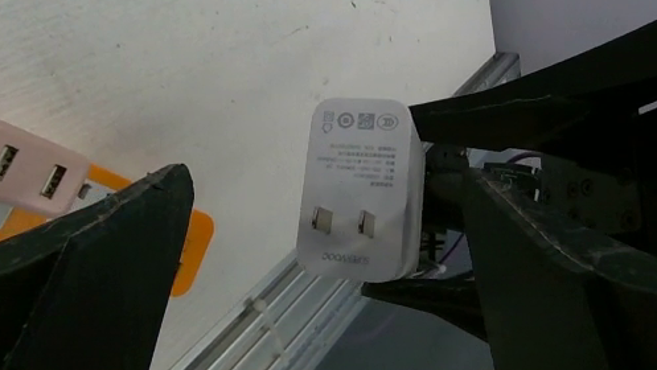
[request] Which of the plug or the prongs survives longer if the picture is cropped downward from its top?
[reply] The prongs
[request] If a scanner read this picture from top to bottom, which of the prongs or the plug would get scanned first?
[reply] The plug
